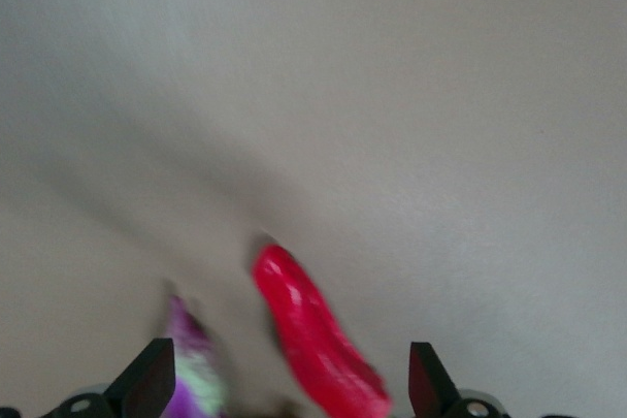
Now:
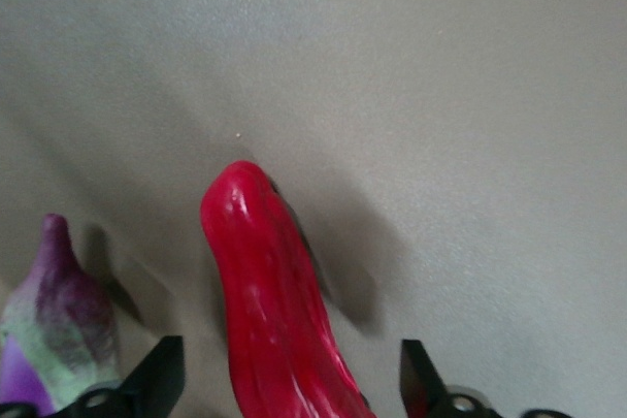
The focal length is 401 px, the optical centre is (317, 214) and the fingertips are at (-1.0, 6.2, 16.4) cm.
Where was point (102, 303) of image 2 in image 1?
[211, 341]
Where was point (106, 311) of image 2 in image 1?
[213, 345]
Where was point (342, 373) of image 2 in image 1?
[353, 353]
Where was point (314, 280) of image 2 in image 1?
[324, 302]
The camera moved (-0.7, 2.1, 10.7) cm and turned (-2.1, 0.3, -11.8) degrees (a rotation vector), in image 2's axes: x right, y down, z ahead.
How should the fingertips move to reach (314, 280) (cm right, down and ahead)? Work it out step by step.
Same point in image 1: (324, 302)
Lens distortion: small
With the camera's turn undone = (324, 302) rotated by (2.1, -0.3, 11.8) degrees = (305, 286)
Parallax in x = 305 - 314 = -9 px, too small to triangulate
Depth: about 14.5 cm
Right of the camera = (x - centre x) * depth / focal length = (314 - 317) * 14.5 / 401 = -0.1 cm
Down from the camera = (y - centre y) * depth / focal length = (280 - 214) * 14.5 / 401 = 2.4 cm
From the fingertips = (right, down, depth) - fingertips = (-0.1, 2.4, 14.5) - (-1.0, 6.2, 16.4) = (0.9, -3.8, -1.9) cm
Between the fingers? no
